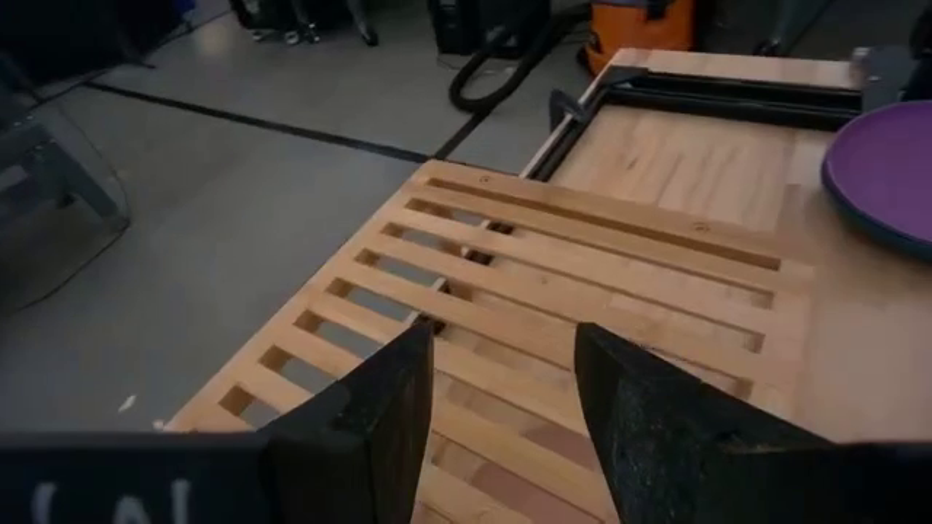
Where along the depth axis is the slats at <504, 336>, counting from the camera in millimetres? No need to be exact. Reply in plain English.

It's about 234 millimetres away.

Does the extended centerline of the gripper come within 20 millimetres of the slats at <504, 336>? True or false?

false

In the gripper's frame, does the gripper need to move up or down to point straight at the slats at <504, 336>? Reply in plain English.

The gripper should go down.

